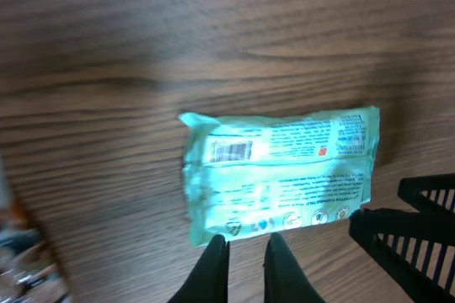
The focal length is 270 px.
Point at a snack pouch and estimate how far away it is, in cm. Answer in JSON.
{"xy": [276, 172], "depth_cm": 16.1}
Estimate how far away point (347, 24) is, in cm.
17.4
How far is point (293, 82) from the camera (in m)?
0.17
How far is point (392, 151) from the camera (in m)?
0.22
